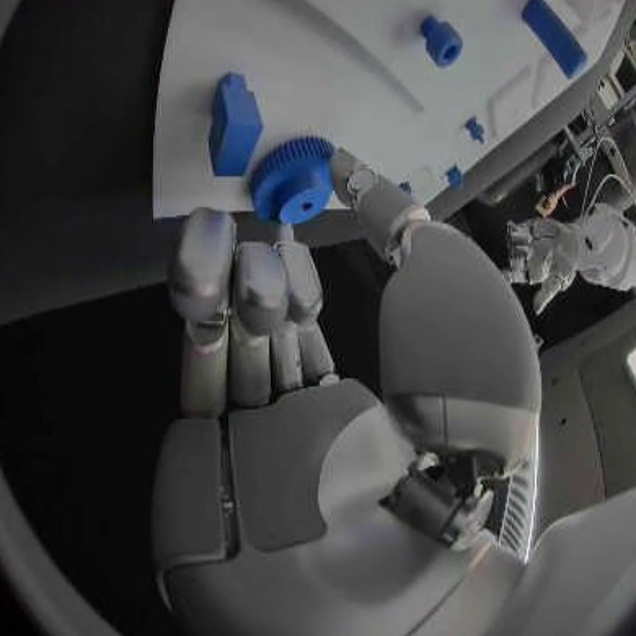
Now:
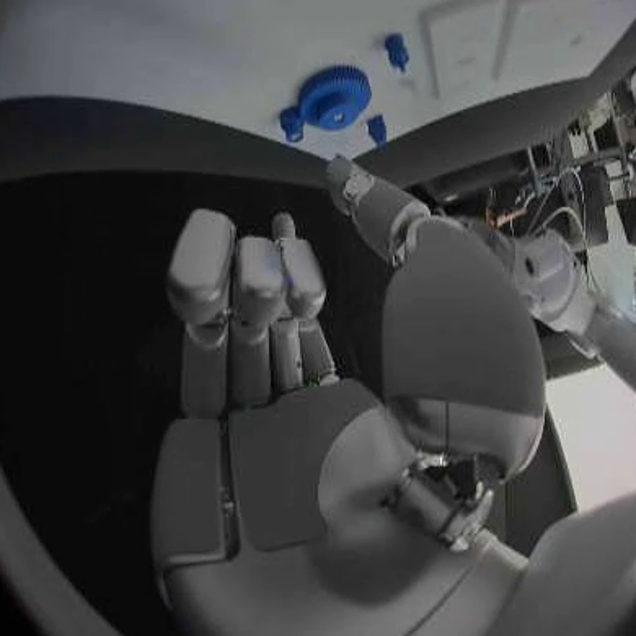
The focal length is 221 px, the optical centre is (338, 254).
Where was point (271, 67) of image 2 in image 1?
[395, 165]
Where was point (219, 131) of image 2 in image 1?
[344, 214]
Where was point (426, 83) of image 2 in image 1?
[486, 134]
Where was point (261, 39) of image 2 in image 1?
[395, 151]
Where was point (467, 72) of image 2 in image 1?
[513, 115]
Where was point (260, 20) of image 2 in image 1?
[398, 140]
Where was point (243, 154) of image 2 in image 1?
[353, 225]
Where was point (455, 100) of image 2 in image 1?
[505, 133]
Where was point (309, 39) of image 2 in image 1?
[422, 142]
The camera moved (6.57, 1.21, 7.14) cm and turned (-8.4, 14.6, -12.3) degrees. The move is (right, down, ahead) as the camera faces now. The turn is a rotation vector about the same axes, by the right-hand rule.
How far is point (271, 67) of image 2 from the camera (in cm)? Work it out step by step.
In image 1: (395, 165)
Lens distortion: too large to triangulate
Depth ≈ 12.6 cm
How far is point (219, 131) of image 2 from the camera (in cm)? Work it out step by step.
In image 1: (344, 214)
Lens distortion: too large to triangulate
Depth ≈ 17.7 cm
